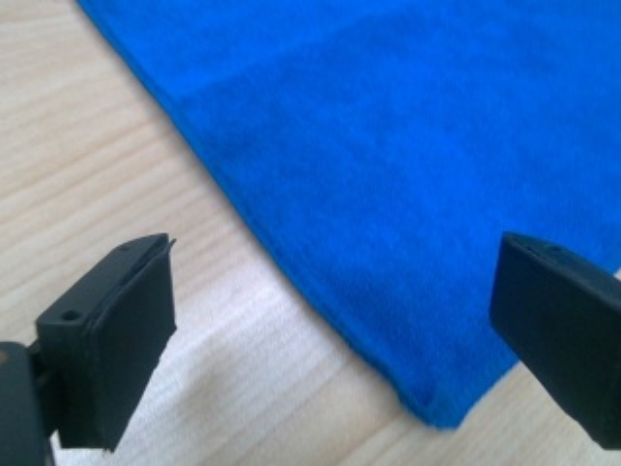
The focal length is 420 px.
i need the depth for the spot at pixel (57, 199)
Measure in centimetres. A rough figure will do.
It's roughly 15 centimetres from the lens.
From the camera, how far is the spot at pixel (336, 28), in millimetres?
Approximately 207 millimetres.
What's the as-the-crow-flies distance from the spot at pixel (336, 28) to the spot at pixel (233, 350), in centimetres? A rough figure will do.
Somewhere around 16 centimetres.
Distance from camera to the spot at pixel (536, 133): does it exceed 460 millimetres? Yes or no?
no
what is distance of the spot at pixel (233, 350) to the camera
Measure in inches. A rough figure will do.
Roughly 5 inches.
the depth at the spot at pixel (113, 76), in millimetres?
Around 183 millimetres.
